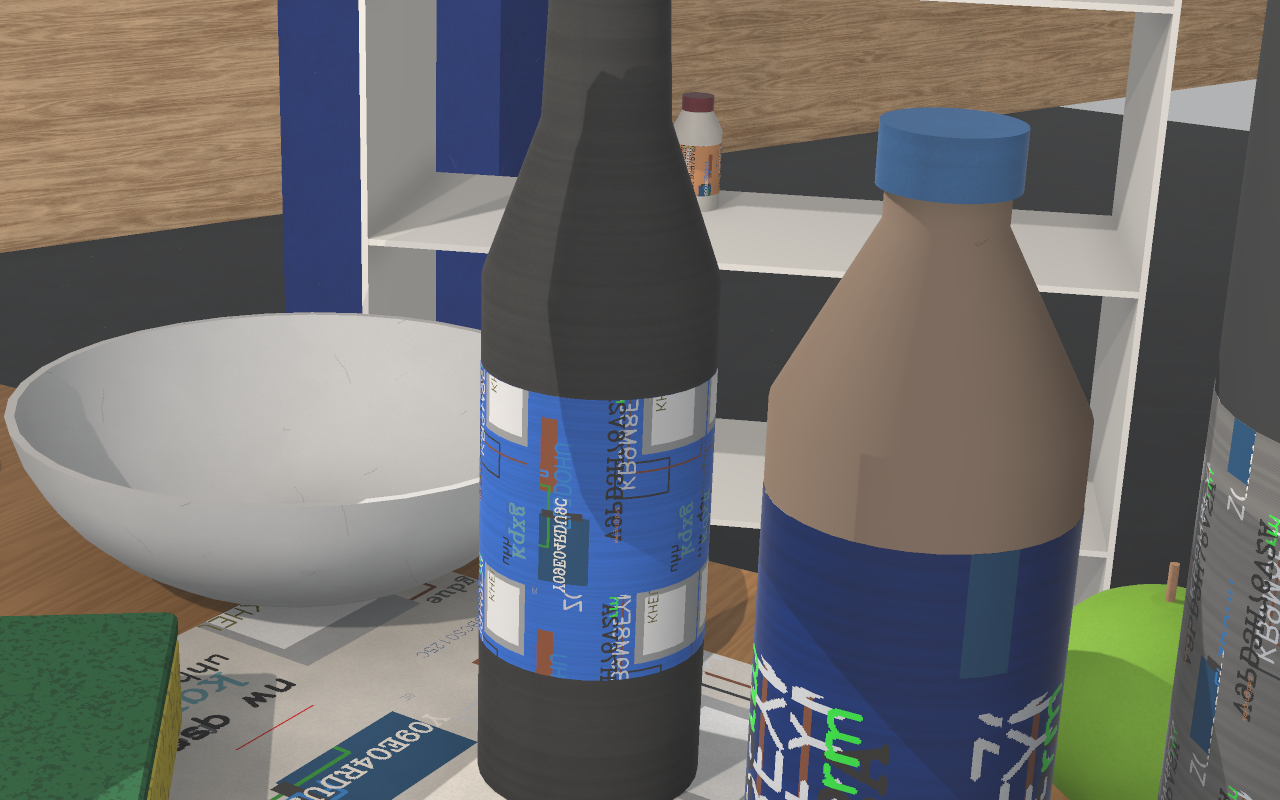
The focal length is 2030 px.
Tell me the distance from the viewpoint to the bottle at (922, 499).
0.396 m
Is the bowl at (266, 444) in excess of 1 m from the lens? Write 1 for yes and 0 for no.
0
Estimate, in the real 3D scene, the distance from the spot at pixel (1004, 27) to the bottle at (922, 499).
4.478 m
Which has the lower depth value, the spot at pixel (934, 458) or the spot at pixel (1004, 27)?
The spot at pixel (934, 458)
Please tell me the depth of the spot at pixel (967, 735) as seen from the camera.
0.414 m
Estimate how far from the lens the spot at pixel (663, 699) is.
0.520 m
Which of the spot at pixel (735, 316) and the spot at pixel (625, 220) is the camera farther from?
The spot at pixel (735, 316)
